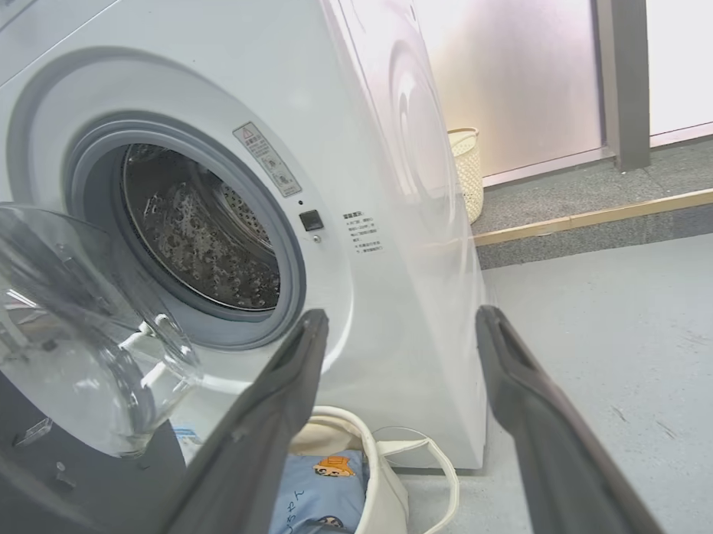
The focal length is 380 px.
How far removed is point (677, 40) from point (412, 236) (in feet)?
3.696

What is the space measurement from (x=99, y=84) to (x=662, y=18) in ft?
4.238

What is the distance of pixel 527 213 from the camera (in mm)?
1041

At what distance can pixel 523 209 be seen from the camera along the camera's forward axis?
1.073 m

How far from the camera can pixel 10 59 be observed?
424 millimetres

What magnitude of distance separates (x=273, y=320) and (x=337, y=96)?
32.1 cm

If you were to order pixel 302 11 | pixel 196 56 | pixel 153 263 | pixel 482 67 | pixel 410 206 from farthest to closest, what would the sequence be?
pixel 482 67 > pixel 153 263 > pixel 410 206 > pixel 196 56 > pixel 302 11

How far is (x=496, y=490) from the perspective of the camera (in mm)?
557

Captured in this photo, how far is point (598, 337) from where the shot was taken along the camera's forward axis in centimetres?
72.1

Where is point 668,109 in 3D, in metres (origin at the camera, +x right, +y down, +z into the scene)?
(0.934, -0.475, 1.012)

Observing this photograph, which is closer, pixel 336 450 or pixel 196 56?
pixel 196 56

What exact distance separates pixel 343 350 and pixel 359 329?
0.046 metres

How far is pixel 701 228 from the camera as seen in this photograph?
2.737 feet

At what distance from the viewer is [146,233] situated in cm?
63.9

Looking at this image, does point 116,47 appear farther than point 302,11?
Yes

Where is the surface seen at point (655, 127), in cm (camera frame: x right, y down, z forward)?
(91.5, -43.2, 104.7)

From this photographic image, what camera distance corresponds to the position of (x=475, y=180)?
3.445 ft

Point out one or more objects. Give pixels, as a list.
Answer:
- small wicker basket [469, 170]
